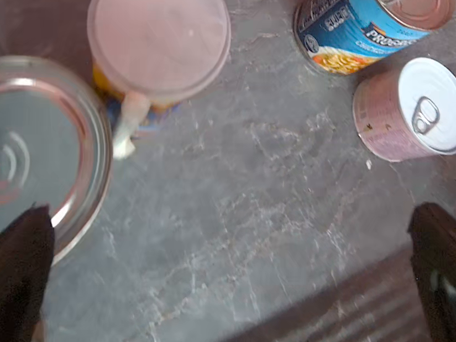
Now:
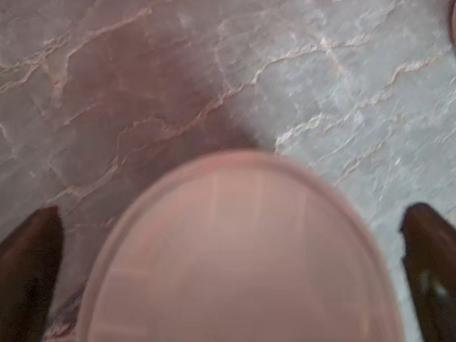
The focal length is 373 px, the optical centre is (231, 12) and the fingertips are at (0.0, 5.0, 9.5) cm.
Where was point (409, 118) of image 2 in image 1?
[259, 65]
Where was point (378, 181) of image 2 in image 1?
[232, 98]
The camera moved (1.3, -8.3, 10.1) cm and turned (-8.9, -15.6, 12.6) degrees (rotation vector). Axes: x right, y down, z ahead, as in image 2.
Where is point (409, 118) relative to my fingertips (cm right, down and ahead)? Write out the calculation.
In image 1: (259, 65)
Lens distortion: small
Without the rotation = (259, 65) rotated by (8.9, 15.6, -12.6) degrees = (370, -11)
Shift in y = -11 - 118 = -129 px
Pixels from centre = -11 - 12 = -23 px
Depth = (focal length * move down - pixels from centre * move ahead) / shift = (373 * (-8.3) - (-23) * 10.1) / (-129) = (-3095.9 - (-232.3)) / (-129) = -2863.6 / (-129) = 22.2 cm
Right of the camera: about 10.6 cm
Down from the camera: about 5.9 cm
Offset = (right, down, depth) - fingertips = (10.6, 5.9, 22.2) - (0.0, 5.0, 9.5) = (10.6, 0.9, 12.7) cm
Would the fingertips close on that exact spot? no
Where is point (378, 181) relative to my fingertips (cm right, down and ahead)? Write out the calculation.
In image 1: (232, 98)
Lens distortion: small
Without the rotation = (232, 98) rotated by (8.9, 15.6, -12.6) degrees = (347, 27)
Shift in y = 27 - 181 = -154 px
Pixels from centre = 27 - 12 = 15 px
Depth = (focal length * move down - pixels from centre * move ahead) / shift = (373 * (-8.3) - 15 * 10.1) / (-154) = (-3095.9 - 151.5) / (-154) = -3247.4 / (-154) = 21.1 cm
Right of the camera: about 8.3 cm
Down from the camera: about 8.9 cm
Offset = (right, down, depth) - fingertips = (8.3, 8.9, 21.1) - (0.0, 5.0, 9.5) = (8.3, 3.9, 11.6) cm
Would the fingertips close on that exact spot? no
